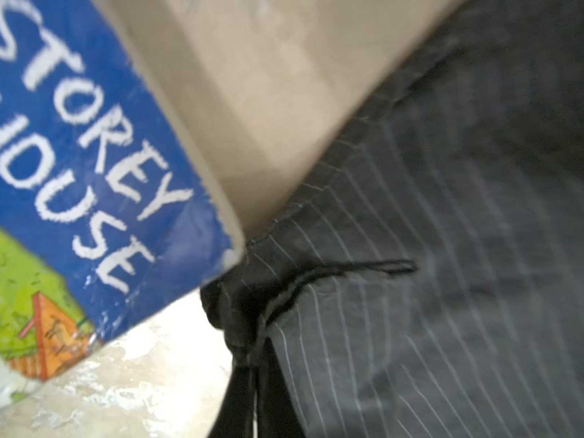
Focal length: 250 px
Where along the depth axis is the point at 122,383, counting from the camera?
Roughly 122 mm

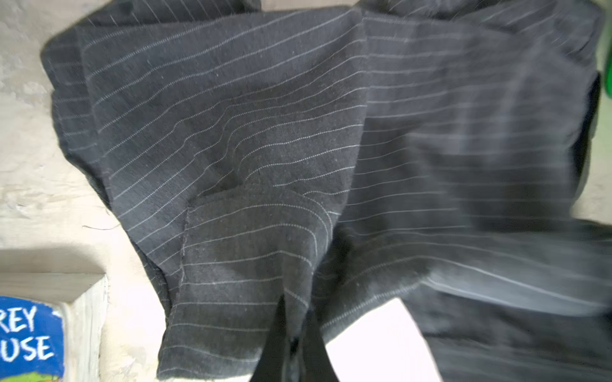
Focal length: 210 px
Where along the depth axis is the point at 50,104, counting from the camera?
Roughly 171 mm

